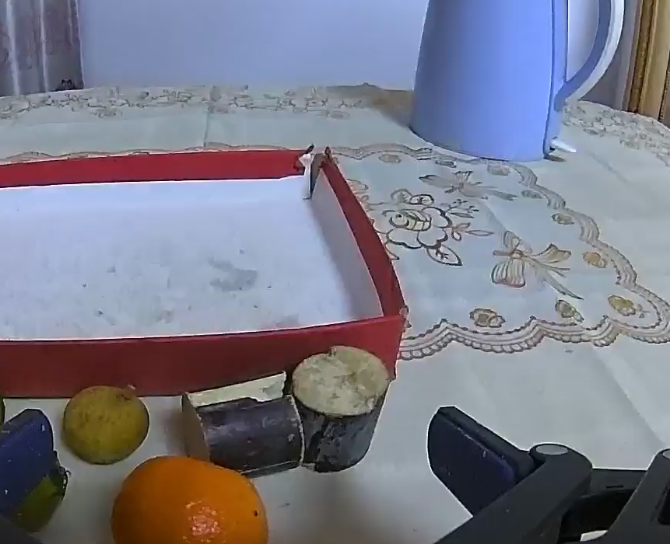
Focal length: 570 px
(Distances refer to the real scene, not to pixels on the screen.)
Distance (the point at [144, 65], the point at [515, 431])	125.0 cm
closer: the point at [278, 168] or the point at [398, 395]	the point at [398, 395]
how much farther the point at [102, 36] is than the point at [515, 431]	99.5 cm
measured depth of the point at [595, 385]	25.2 cm
